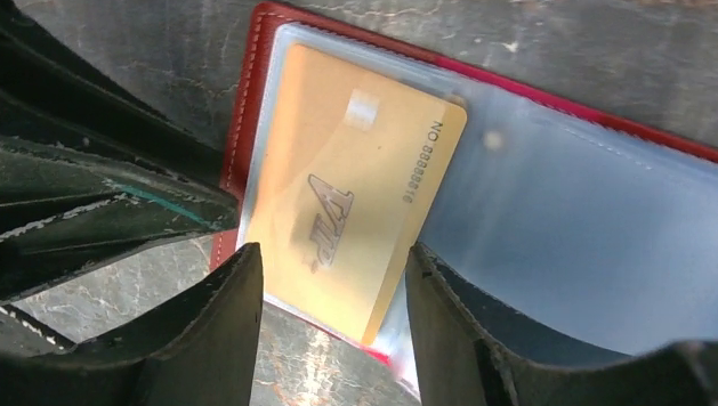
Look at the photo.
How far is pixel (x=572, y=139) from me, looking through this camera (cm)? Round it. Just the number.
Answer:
13
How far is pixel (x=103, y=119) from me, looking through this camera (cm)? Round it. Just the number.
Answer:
15
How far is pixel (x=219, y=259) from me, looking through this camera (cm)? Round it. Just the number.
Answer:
19
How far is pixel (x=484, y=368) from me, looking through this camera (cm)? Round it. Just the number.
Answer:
7
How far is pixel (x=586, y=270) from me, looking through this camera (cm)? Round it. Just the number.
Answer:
14
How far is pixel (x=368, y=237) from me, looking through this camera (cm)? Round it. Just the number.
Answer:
16
